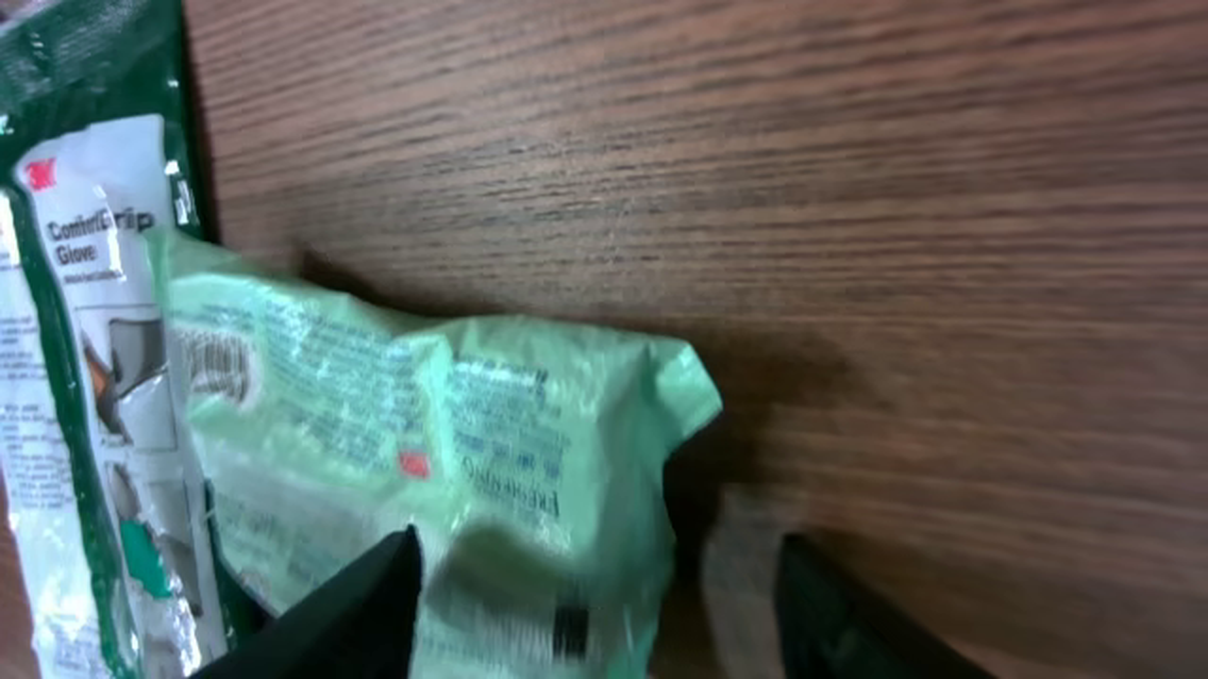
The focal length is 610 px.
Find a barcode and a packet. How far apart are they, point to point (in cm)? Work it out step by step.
Barcode: at (216, 351), depth ≈ 12.4 cm
Packet: at (484, 430), depth ≈ 8.9 cm
Offset in the image plane ≈ 6.2 cm
Depth offset = 12.4 - 8.9 = 3.5 cm
Distance = √(offset in the image plane² + depth offset²) = √(6.2² + 3.5²) = 7.1 cm
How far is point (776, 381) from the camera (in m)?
0.096
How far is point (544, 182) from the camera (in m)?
0.110
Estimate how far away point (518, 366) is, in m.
0.084
